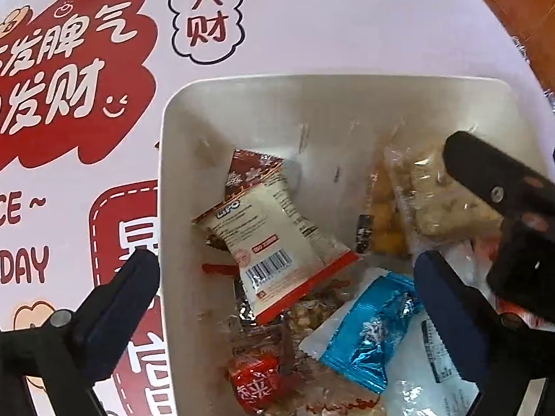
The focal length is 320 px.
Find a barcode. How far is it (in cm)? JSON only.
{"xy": [278, 260], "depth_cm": 17.1}
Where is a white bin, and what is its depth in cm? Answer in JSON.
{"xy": [323, 122], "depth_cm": 21.2}
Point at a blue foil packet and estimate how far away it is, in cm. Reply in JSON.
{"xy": [363, 343], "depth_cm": 13.0}
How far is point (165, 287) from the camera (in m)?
0.12
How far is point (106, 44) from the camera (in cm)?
28.5
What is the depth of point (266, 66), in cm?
27.8
